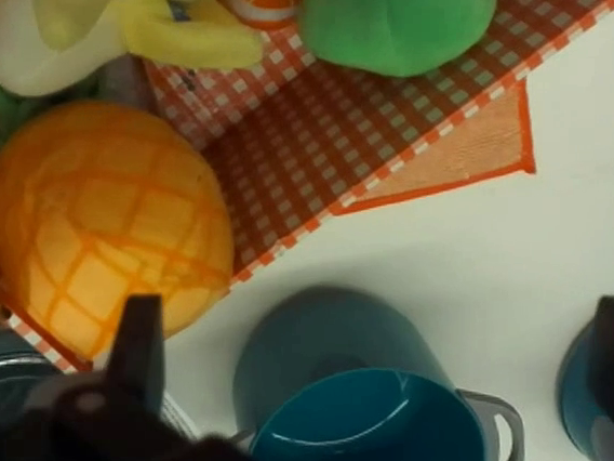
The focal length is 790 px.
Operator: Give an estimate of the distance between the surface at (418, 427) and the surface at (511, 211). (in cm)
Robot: 12.6 cm
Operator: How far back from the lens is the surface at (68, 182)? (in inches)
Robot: 9.7 in
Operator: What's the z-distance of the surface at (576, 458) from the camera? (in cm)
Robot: 49.8 cm
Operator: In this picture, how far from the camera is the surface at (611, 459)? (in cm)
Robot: 42.3 cm
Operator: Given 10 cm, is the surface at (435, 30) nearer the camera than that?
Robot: No
